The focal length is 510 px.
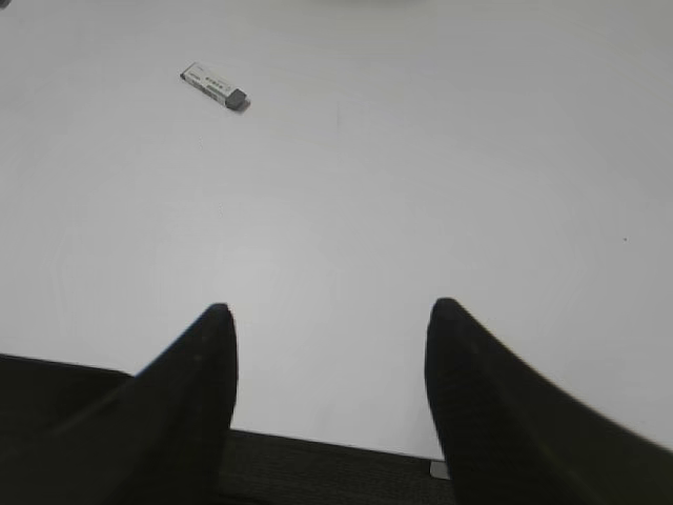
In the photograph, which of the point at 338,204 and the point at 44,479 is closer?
the point at 44,479

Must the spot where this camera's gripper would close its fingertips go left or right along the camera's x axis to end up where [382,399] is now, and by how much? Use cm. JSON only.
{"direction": "right", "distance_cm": 2.8}

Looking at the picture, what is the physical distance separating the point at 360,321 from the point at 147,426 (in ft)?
0.886

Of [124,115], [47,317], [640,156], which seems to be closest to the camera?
[47,317]

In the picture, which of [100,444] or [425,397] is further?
[425,397]

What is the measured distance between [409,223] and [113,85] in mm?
270

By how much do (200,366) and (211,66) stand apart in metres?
0.388

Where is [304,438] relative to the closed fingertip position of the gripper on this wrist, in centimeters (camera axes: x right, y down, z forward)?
(-1.9, 9.6, 18.7)

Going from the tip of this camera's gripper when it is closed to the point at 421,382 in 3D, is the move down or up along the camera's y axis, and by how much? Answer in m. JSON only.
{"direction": "down", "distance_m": 0.067}

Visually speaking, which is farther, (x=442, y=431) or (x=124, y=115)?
(x=124, y=115)

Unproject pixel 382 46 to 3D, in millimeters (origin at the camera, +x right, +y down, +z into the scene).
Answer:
(37, -158, 438)

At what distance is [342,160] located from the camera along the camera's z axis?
390 mm

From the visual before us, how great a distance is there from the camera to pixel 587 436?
6.9 cm

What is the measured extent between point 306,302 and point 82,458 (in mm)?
281

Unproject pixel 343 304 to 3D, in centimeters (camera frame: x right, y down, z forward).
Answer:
(0.3, 4.7, 34.2)

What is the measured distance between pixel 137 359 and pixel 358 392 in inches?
5.60

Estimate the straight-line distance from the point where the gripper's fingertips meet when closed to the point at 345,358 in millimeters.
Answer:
213

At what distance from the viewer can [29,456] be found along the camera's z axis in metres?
0.065

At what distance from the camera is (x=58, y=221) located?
0.376m

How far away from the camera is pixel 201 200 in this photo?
1.245ft

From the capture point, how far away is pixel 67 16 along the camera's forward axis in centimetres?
46.4

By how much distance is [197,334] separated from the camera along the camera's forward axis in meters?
0.100

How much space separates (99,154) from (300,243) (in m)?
0.175

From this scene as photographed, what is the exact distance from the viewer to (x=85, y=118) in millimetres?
415

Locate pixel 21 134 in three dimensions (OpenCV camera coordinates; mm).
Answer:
(-250, -78, 411)

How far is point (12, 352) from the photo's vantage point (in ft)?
1.105

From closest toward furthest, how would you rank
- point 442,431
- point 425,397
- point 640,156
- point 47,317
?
1. point 442,431
2. point 425,397
3. point 47,317
4. point 640,156
